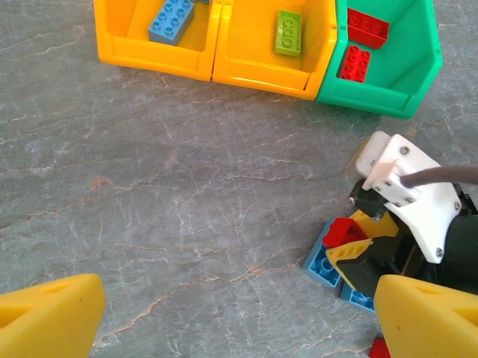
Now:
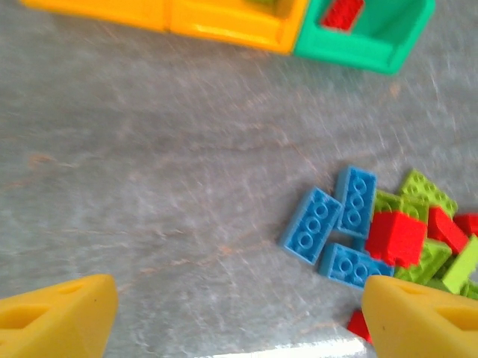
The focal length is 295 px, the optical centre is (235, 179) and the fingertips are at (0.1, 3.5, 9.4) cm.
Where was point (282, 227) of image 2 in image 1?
[306, 252]
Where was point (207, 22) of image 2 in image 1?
[243, 73]
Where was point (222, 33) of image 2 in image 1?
[256, 82]
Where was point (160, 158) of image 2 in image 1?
[200, 185]
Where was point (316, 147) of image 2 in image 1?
[337, 181]
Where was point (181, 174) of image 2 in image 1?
[217, 200]
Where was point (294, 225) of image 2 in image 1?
[317, 251]
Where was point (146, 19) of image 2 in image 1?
[193, 71]
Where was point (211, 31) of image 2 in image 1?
[247, 80]
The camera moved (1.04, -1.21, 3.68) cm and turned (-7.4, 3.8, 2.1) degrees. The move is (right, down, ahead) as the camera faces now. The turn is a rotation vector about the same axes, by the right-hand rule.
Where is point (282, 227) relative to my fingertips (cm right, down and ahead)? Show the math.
Match in image 1: (306, 252)
Lens distortion: small
Without the rotation = (306, 252) rotated by (7.4, -3.8, -2.1) degrees = (286, 210)
Shift in y = 210 − 227 = -17 px
Pixels from centre = 210 − 179 = 31 px
Depth = (focal length × move down − pixels from centre × move ahead) / shift = (295 × (-1.21) − 31 × 3.68) / (-17) = (-356.95 − 114.08) / (-17) = -471.03 / (-17) = 27.7 cm
Right of the camera = (x − centre x) × depth / focal length = (282 − 235) × 27.7 / 295 = 4.4 cm
Down from the camera = (y − centre y) × depth / focal length = (227 − 179) × 27.7 / 295 = 4.5 cm
From the fingertips = (right, down, depth) − fingertips = (4.4, 4.5, 27.7) − (0.1, 3.5, 9.4) = (4.3, 1.0, 18.3) cm
Would the fingertips close on that exact spot? no
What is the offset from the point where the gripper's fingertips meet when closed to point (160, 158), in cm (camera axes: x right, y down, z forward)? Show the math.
Match in image 1: (200, 185)
Lens distortion: small
Without the rotation = (200, 185) rotated by (7.4, -3.8, -2.1) degrees = (179, 148)
Shift in x = 179 − 160 = 19 px
Pixels from centre = 179 − 235 = -56 px
Depth = (focal length × move right − pixels from centre × move ahead) / shift = (295 × 1.04 − (-56) × 3.68) / 19 = (306.8 − (-206.08)) / 19 = 512.88 / 19 = 27.0 cm
Right of the camera = (x − centre x) × depth / focal length = (160 − 235) × 27.0 / 295 = -6.9 cm
Down from the camera = (y − centre y) × depth / focal length = (158 − 179) × 27.0 / 295 = -1.9 cm
From the fingertips = (right, down, depth) − fingertips = (-6.9, -1.9, 27.0) − (0.1, 3.5, 9.4) = (-7.0, -5.4, 17.6) cm
Would the fingertips close on that exact spot? no
